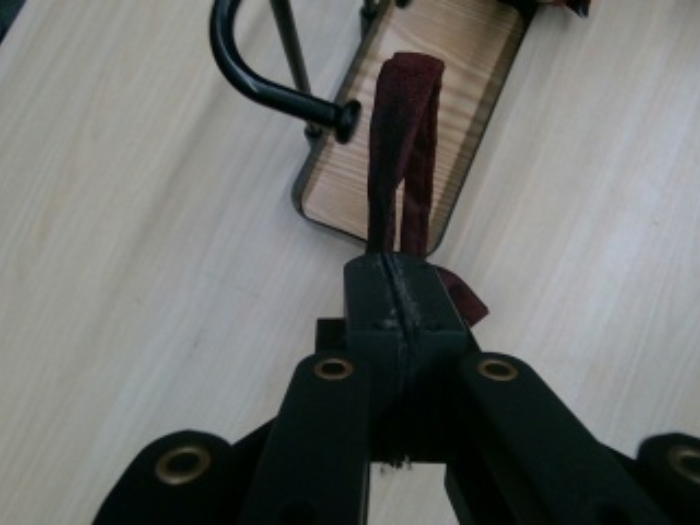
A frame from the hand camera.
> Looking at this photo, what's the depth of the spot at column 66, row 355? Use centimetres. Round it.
33 centimetres
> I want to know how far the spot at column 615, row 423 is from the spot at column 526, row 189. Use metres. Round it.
0.16 metres
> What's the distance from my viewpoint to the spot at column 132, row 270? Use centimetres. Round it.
33 centimetres
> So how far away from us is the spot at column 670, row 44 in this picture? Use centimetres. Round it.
33 centimetres
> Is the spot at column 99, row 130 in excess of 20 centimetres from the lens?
yes
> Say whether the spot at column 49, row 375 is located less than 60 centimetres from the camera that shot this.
yes
